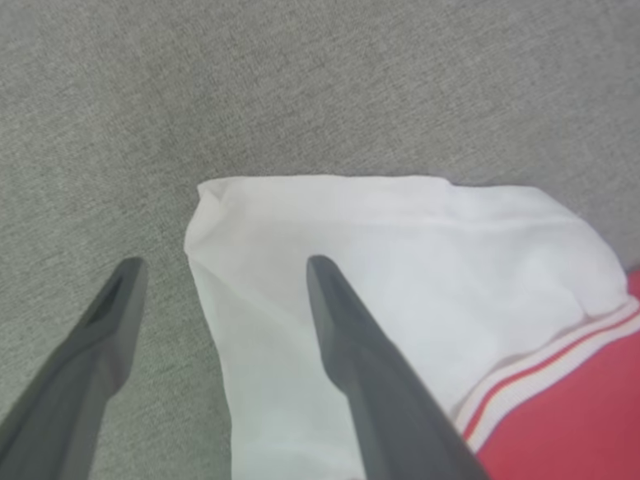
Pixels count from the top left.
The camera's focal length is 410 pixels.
Please determine whether the spot at pixel (591, 442) is closer to the camera than the spot at pixel (53, 29). True or false?

False.

What's the z-distance of the spot at pixel (374, 179) from the camera (m)? Leave out the unit.

0.155

Is the spot at pixel (158, 2) farther from the camera than the spot at pixel (455, 53)? True or false?

False.

So how far away from us is the spot at pixel (134, 75) in this picture (m)? Leave out the unit.

0.137

